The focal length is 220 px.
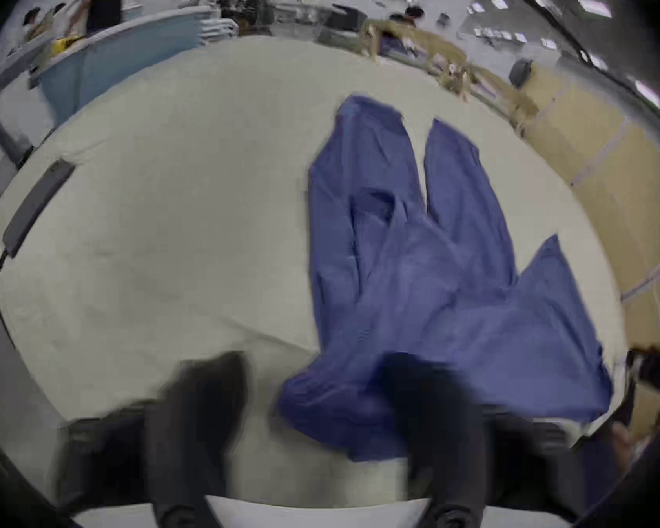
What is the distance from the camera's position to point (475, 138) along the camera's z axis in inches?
14.75

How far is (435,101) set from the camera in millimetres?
425

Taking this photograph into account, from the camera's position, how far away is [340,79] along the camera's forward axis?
0.328 meters

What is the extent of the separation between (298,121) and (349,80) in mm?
219

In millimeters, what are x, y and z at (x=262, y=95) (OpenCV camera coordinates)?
(-94, -240, 249)

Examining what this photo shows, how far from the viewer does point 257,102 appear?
0.241 metres

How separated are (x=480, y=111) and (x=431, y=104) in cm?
44.5

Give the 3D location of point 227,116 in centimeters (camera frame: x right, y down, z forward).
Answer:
(-12.7, -18.5, 22.0)

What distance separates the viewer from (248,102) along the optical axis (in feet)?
0.782

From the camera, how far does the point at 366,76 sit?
1.241 feet

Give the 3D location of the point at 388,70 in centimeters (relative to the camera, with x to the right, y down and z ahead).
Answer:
(17.7, -55.4, 47.0)

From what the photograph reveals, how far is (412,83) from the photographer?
17.96 inches

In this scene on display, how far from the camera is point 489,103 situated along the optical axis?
1173 millimetres

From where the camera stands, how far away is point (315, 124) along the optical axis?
0.792 feet
